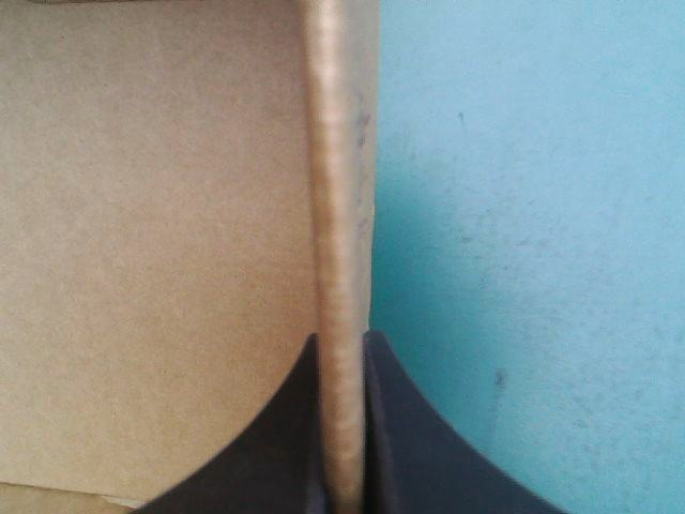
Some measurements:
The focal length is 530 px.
Query: Find the distance between point <476, 236> and the camera. Give it in centimeters. Roughly is fine. Return JSON.
Result: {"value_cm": 29}
Query: What's the z-distance of point <599, 427> from the camera (centimeters)? Roughly is fine. Return JSON.
Result: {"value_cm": 28}
Query: Estimate how far from the lens point <481, 402> is. Give it in centimeters. Roughly is fine. Return JSON.
Result: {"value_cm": 29}
Query: Find the depth of point <382, 197>. Give it in centimeters. Roughly is fine. Return JSON.
Result: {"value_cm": 31}
Query: Estimate depth: point <461, 267>. Give it in centimeters. Roughly is fine. Return JSON.
Result: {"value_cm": 30}
Query: i need the depth for point <632, 114>
Give it in centimeters. Roughly is fine. Return JSON.
Result: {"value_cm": 28}
Query: How far are point <481, 402> and point <461, 267> from each other (centimeters)? Roughly is fine. Return JSON.
Result: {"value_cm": 7}
